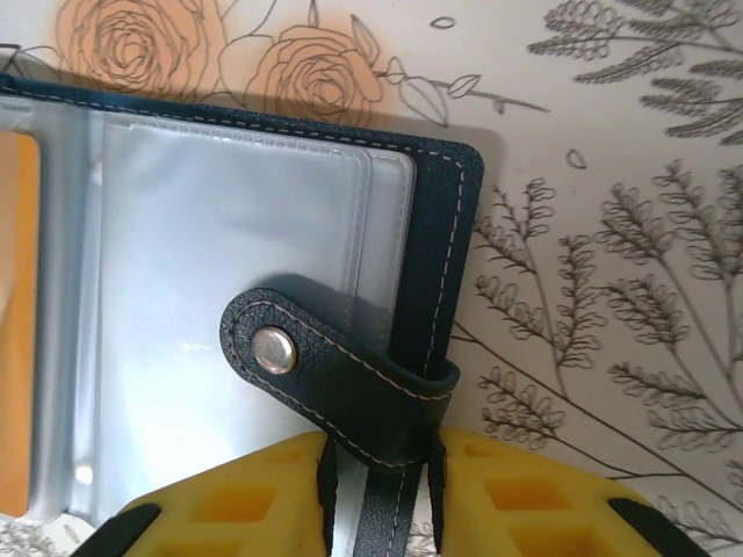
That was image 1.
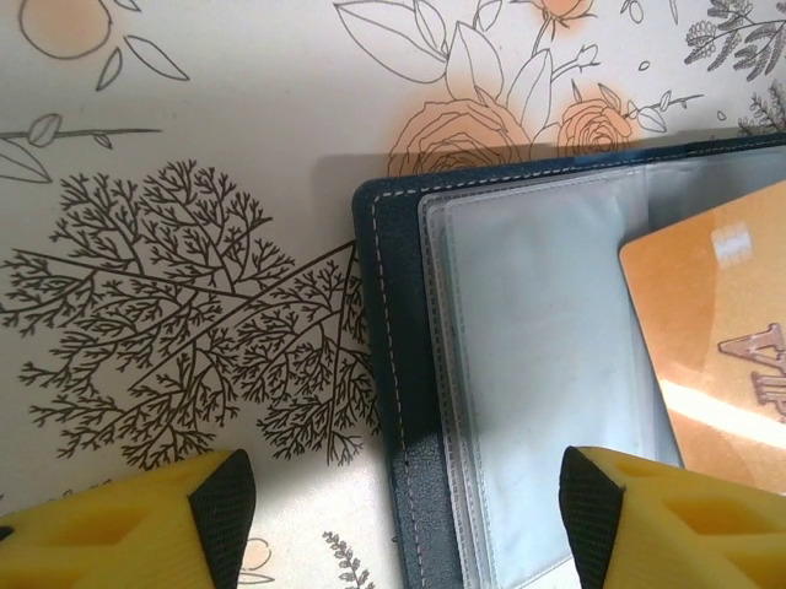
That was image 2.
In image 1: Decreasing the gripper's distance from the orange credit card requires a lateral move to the left.
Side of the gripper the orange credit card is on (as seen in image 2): right
